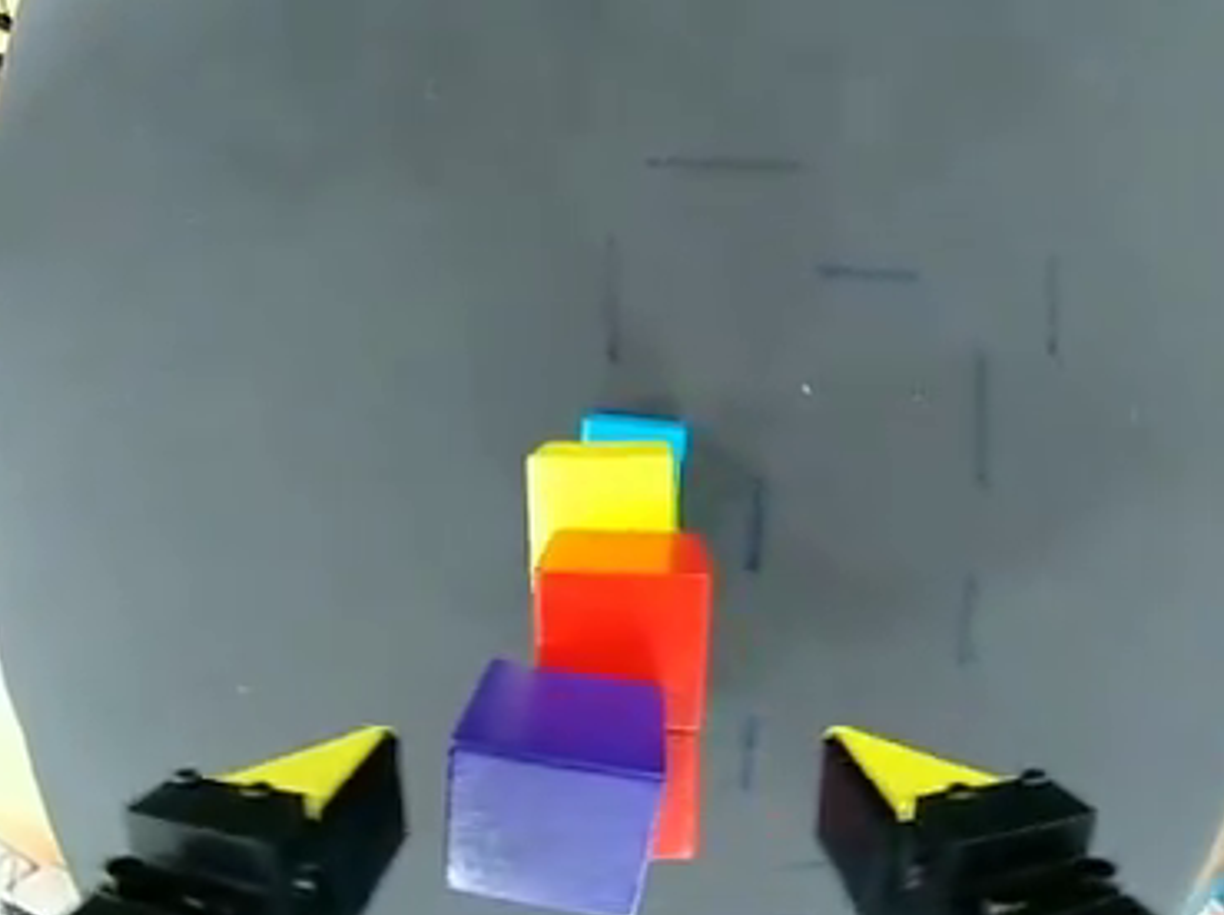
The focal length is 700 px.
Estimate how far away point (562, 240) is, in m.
0.22
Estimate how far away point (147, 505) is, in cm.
23.7
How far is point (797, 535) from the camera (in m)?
0.23
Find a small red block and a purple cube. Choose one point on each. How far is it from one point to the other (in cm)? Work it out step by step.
Small red block: pixel (618, 595), depth ≈ 11.6 cm
Purple cube: pixel (558, 754), depth ≈ 9.1 cm
Offset in the image plane ≈ 2.0 cm
Depth offset = 11.6 - 9.1 = 2.5 cm
Total distance = √(offset in the image plane² + depth offset²) = √(2.0² + 2.5²) = 3.2 cm
